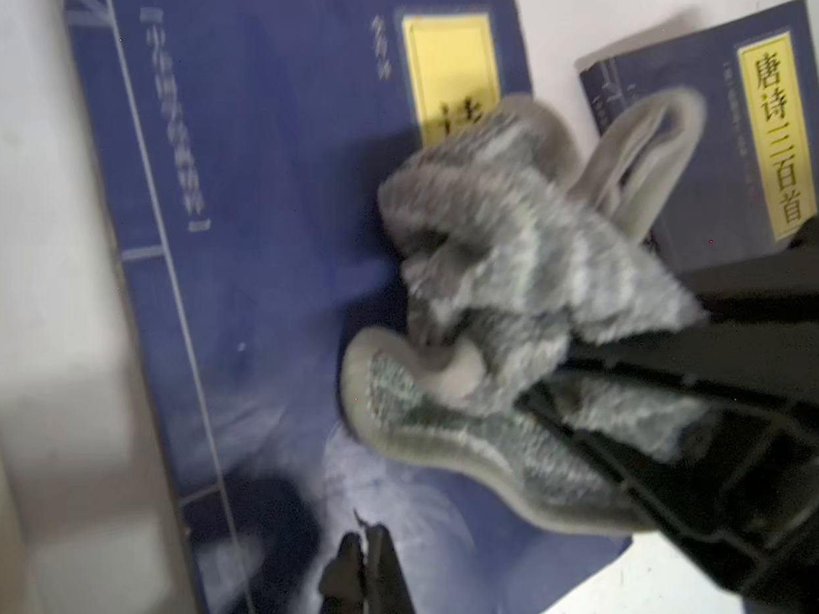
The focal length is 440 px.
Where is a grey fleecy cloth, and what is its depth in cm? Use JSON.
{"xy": [515, 230], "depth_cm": 9.4}
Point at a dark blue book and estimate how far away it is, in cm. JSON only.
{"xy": [757, 181], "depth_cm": 22.6}
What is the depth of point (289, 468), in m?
0.112
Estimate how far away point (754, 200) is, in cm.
22.5
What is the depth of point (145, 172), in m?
0.097
